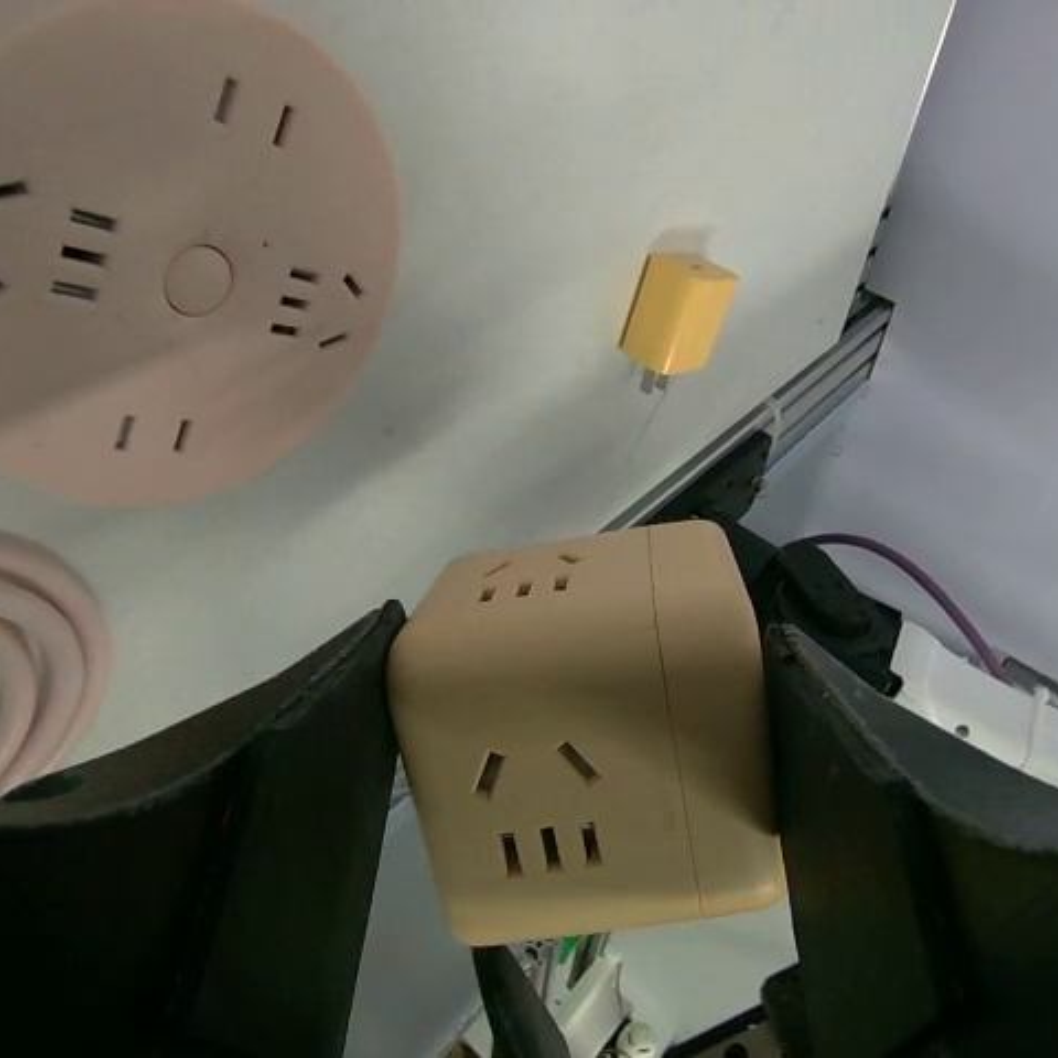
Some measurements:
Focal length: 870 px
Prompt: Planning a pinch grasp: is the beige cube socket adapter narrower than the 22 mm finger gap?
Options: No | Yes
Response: No

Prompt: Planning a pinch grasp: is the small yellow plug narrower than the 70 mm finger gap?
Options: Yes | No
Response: Yes

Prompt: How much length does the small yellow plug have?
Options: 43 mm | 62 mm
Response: 62 mm

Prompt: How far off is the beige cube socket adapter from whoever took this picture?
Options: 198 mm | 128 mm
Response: 128 mm

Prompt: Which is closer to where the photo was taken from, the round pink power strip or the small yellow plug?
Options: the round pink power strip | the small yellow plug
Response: the round pink power strip

